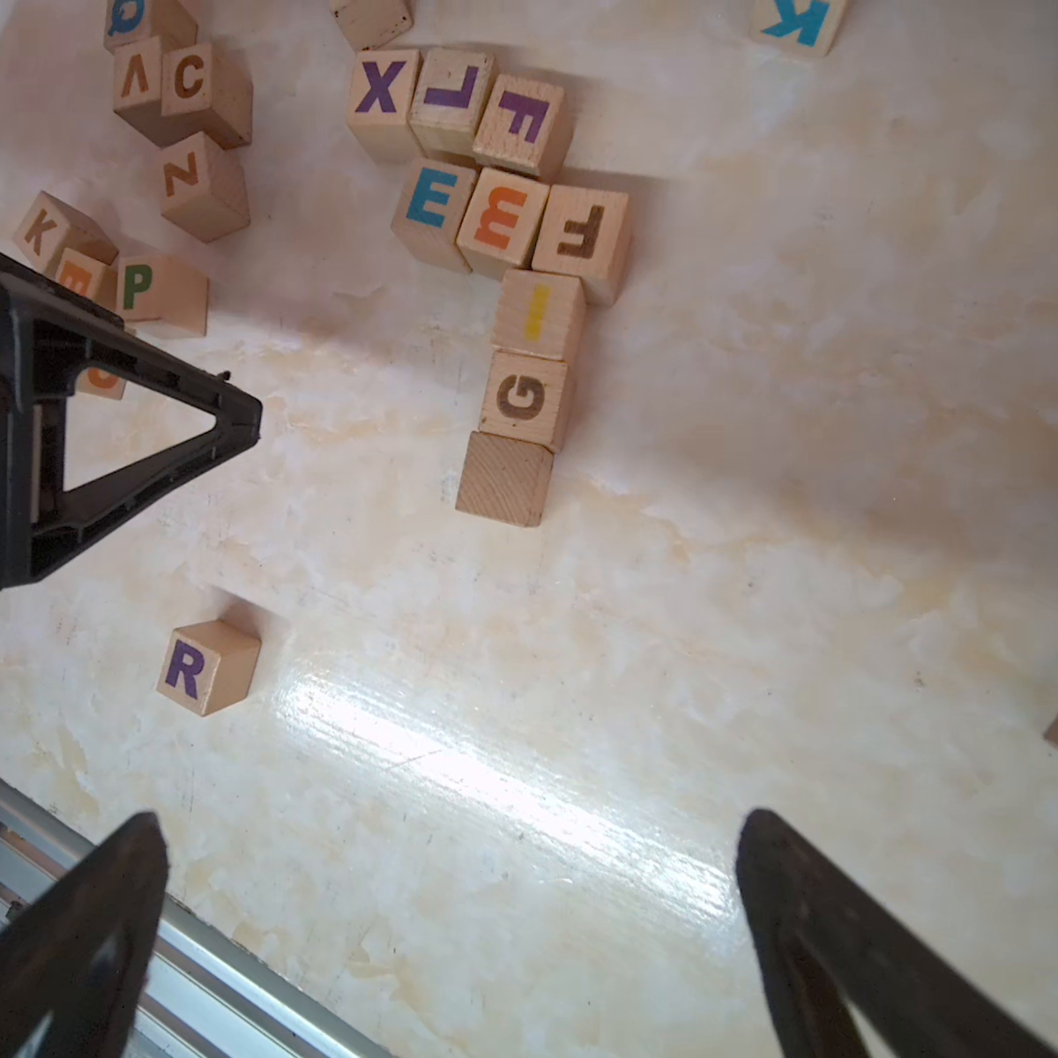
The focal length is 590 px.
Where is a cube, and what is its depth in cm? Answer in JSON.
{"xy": [209, 651], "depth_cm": 26.4}
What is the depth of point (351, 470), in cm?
27.8
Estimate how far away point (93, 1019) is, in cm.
8.1
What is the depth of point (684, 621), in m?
0.231
